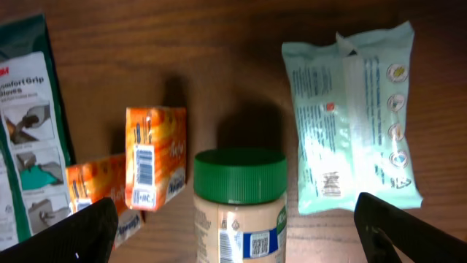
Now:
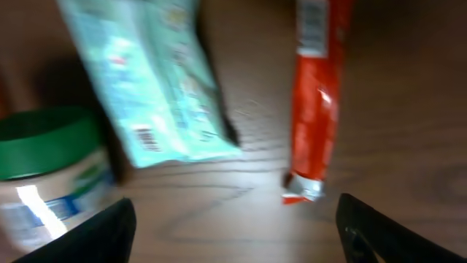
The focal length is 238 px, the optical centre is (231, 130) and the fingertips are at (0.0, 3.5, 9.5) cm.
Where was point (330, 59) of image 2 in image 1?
out of view
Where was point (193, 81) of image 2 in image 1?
[398, 127]
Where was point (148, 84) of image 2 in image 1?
[351, 129]
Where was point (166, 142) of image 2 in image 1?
[350, 187]
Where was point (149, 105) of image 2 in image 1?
[347, 149]
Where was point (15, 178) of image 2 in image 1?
[230, 203]
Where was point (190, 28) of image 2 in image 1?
[407, 81]
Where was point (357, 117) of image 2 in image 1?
out of view
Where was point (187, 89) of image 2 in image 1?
[395, 133]
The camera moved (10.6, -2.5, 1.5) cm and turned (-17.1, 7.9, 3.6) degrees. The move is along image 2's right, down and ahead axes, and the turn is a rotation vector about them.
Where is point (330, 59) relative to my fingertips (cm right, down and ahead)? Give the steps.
Match in image 1: out of view, so can't triangulate
Depth ≈ 13.8 cm
Right of the camera = (x - centre x) * depth / focal length = (330 - 231) * 13.8 / 238 = 5.7 cm
Down from the camera = (y - centre y) * depth / focal length = (59 - 130) * 13.8 / 238 = -4.1 cm
Offset = (right, down, depth) - fingertips = (5.7, -4.1, 13.8) - (0.0, 3.5, 9.5) = (5.7, -7.6, 4.3) cm
If I closed now, would that point be between the fingertips? no
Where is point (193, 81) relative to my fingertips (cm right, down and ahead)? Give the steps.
Match in image 1: (398, 127)
Lens distortion: small
With the camera's turn undone = (398, 127) rotated by (17.1, -7.9, -3.6) degrees = (358, 47)
Parallax in x = 358 - 193 = 165 px
Pixels from centre = 358 - 231 = 127 px
Depth = (focal length * move right - pixels from centre * move ahead) / parallax = (238 * 10.6 - 127 * 1.5) / 165 = (2522.8 - 190.5) / 165 = 2332.3 / 165 = 14.1 cm
Right of the camera = (x - centre x) * depth / focal length = (193 - 231) * 14.1 / 238 = -2.3 cm
Down from the camera = (y - centre y) * depth / focal length = (81 - 130) * 14.1 / 238 = -2.9 cm
Offset = (right, down, depth) - fingertips = (-2.3, -2.9, 14.1) - (0.0, 3.5, 9.5) = (-2.3, -6.4, 4.6) cm
If I closed now, would that point be between the fingertips? no
